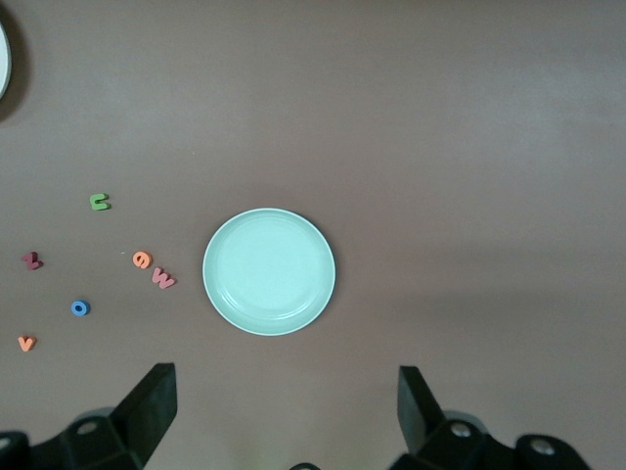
<question>Do we move right or left to line up with the plate at (x=268, y=266)?</question>
<answer>left</answer>
<question>What's the along-axis gap between the gripper tips and the plate at (x=268, y=266)?</question>
<answer>17 inches</answer>
